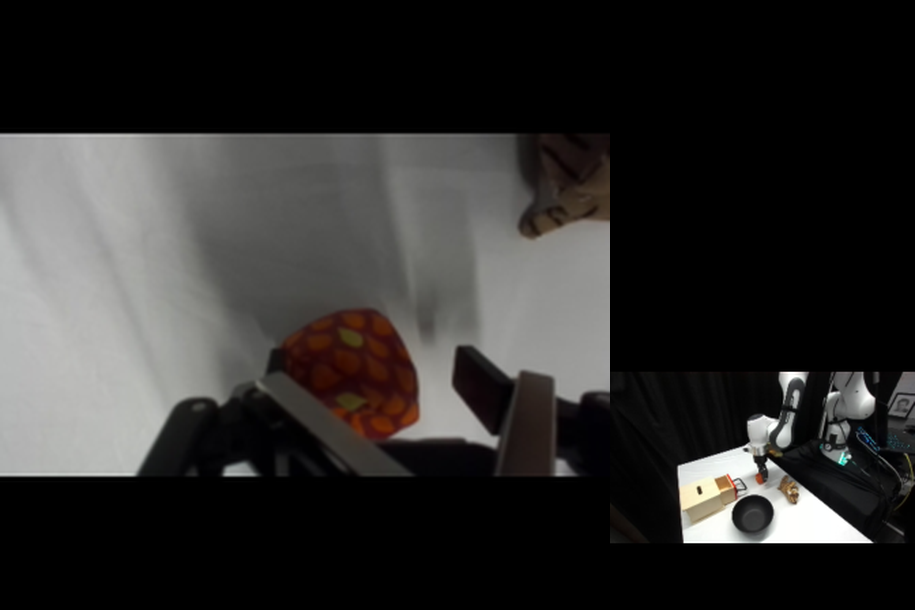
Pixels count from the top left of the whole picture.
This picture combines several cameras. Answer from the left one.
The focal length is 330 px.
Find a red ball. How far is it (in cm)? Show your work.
Position in the image: (352, 372)
Opposite edges: (314, 323), (413, 421)
Apparent size = √((413 - 314)² + (421 - 323)²) = 139 px
Real size ≈ 5.9 cm
Depth = focal length · real size / apparent size = 330 · 5.9 / 139 = 14.0 cm
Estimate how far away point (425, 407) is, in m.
0.193
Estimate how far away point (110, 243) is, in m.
0.165
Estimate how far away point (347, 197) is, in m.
0.164
